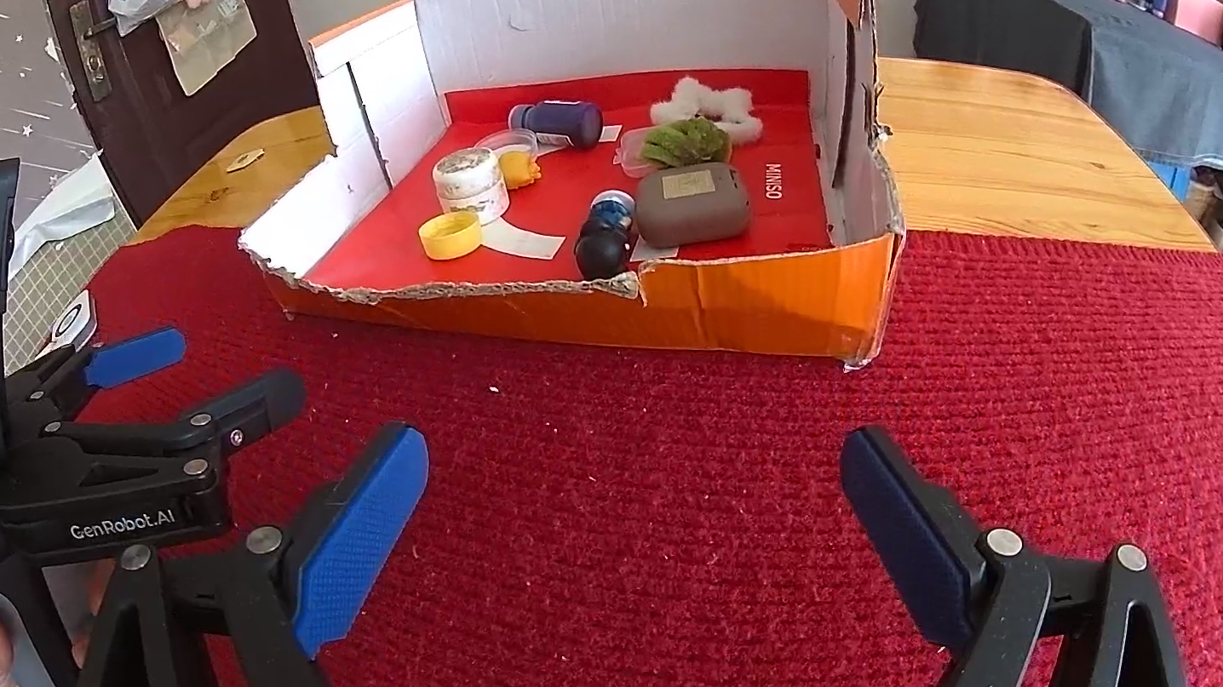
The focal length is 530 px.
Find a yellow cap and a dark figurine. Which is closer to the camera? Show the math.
Yellow cap: at (451, 236), depth ≈ 23.1 cm
Dark figurine: at (605, 239), depth ≈ 19.7 cm
Comparison: 19.7 < 23.1
Closer to the camera: dark figurine
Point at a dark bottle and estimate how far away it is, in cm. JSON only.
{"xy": [555, 122], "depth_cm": 30.0}
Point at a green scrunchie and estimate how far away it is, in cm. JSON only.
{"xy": [686, 139], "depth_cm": 24.1}
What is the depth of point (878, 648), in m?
0.100
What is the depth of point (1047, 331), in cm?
16.3
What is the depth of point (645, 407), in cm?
17.2
